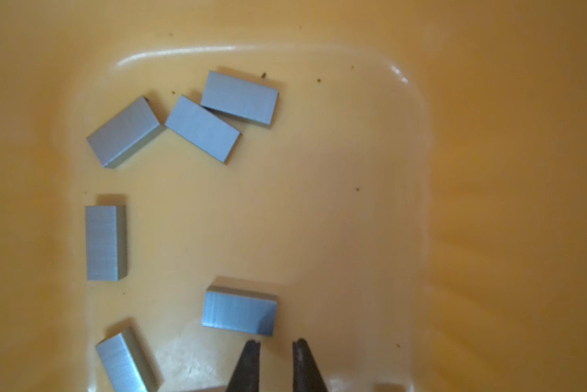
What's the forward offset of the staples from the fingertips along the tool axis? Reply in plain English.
The forward offset of the staples from the gripper's fingertips along the gripper's pointing direction is 0.9 cm.
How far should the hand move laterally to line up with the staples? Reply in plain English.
The side-to-side move that centers the gripper on the staples is 1.1 cm left.
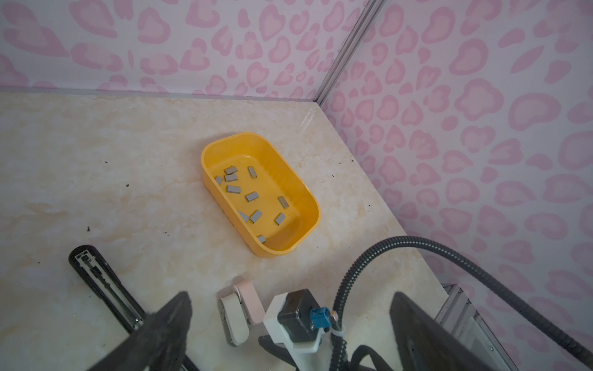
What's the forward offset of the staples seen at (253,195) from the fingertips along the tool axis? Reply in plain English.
The forward offset of the staples seen at (253,195) from the gripper's fingertips along the gripper's pointing direction is 32.9 cm.
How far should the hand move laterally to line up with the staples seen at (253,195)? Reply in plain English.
The side-to-side move that centers the gripper on the staples seen at (253,195) is 7.1 cm left.
